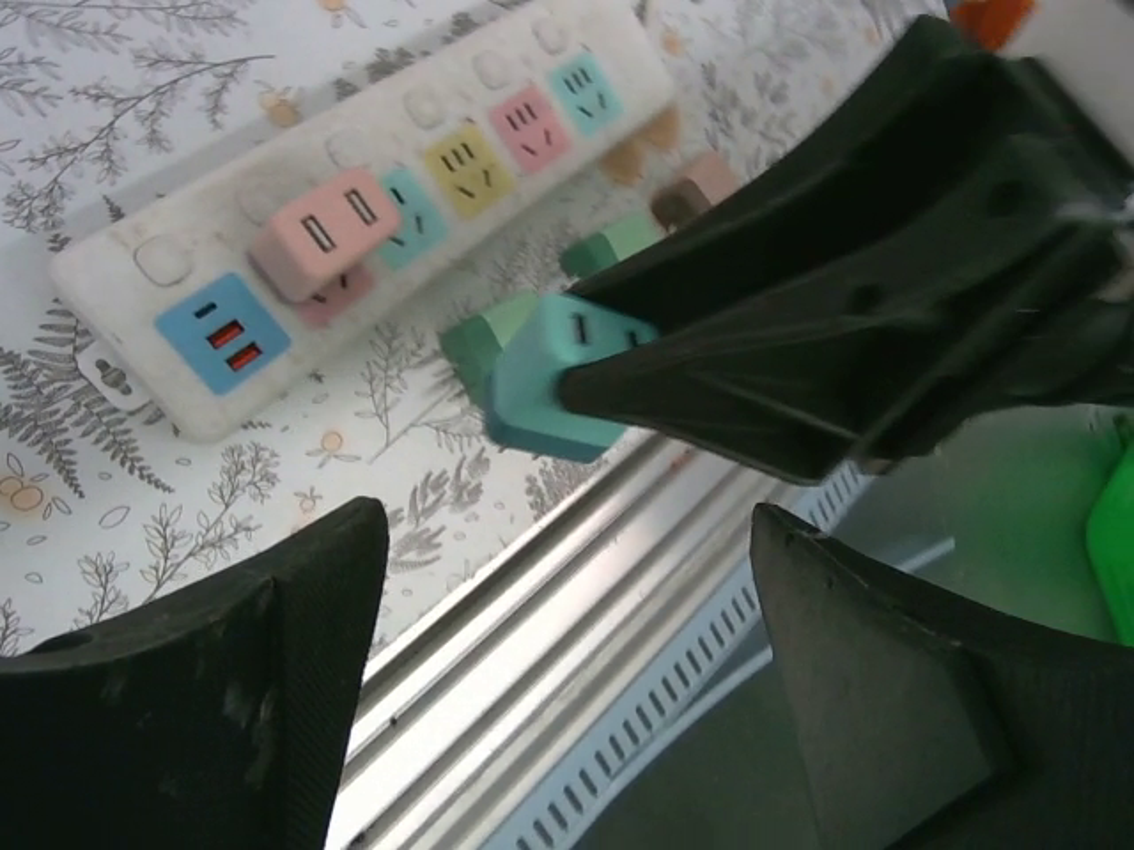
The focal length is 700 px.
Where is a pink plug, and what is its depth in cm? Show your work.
Location: (328, 229)
Endpoints: (265, 275), (383, 190)
Size in pixels = √((383 − 265)² + (275 − 190)²) = 145 px
Physical size ≈ 5.1 cm
Depth = focal length × physical size ÷ size in pixels = 700 × 5.1 ÷ 145 = 24.6 cm
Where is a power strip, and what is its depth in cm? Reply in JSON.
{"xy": [470, 133], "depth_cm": 30.6}
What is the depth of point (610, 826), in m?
0.36
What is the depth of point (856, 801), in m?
0.09
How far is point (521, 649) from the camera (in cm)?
34.1
